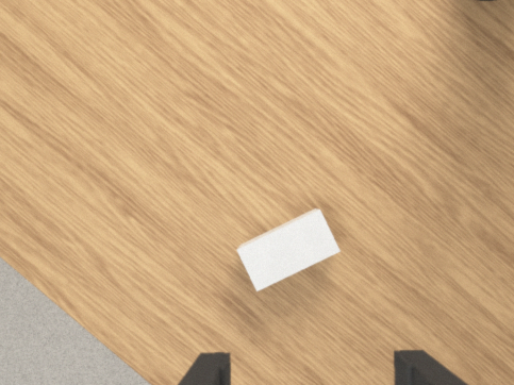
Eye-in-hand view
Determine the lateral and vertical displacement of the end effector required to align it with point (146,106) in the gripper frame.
Adjust 143 millimetres left and 161 millimetres up.
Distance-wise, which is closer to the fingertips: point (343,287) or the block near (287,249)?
I'd say the block near (287,249).
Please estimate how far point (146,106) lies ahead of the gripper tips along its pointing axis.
320 millimetres ahead.
